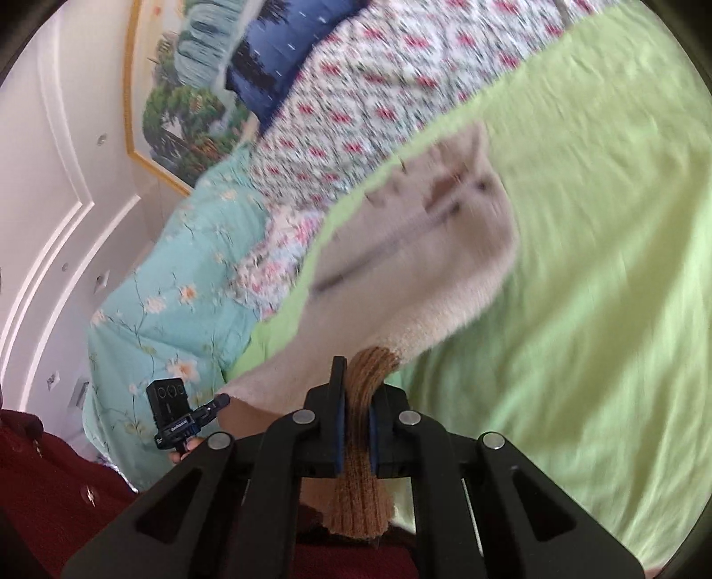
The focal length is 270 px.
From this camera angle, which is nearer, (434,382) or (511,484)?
(511,484)

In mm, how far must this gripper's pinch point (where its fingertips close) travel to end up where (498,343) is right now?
107

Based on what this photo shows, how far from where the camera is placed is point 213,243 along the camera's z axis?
33.18 inches

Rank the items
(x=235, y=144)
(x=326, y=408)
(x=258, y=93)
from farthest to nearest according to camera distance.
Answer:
1. (x=235, y=144)
2. (x=258, y=93)
3. (x=326, y=408)

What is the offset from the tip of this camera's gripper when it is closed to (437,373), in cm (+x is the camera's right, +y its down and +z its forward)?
(6.6, 2.7, 7.6)

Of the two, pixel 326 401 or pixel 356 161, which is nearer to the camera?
pixel 326 401

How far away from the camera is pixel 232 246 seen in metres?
0.899

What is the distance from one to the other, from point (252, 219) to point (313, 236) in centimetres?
26.3

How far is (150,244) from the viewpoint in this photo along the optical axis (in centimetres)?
248.5

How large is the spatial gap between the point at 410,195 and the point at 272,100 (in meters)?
0.561

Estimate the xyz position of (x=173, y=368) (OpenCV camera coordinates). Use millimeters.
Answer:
(-495, 204, 618)

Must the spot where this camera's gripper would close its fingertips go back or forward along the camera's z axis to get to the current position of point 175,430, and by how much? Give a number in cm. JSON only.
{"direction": "forward", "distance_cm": 20.7}

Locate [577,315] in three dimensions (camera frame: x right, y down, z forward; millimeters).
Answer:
(133, 13, 122)

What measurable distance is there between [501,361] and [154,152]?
2.088 metres

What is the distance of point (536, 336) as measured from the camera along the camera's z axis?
143mm

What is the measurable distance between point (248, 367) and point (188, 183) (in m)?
1.439

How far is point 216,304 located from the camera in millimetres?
842

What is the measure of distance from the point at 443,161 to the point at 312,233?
0.560m

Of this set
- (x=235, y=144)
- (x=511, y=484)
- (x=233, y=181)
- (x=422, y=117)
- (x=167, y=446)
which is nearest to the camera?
(x=511, y=484)

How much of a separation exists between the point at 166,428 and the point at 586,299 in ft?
1.744

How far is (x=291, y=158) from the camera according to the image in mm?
785

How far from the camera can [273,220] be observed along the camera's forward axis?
952 mm

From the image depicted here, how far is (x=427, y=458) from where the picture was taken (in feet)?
0.197

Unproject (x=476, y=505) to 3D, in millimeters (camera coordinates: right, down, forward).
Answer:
(35, 61, 55)

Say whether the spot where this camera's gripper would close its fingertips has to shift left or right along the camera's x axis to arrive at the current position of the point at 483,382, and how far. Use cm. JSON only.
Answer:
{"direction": "right", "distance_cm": 8.6}

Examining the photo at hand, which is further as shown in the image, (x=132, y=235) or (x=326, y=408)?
(x=132, y=235)

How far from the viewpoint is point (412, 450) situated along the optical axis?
0.069 metres
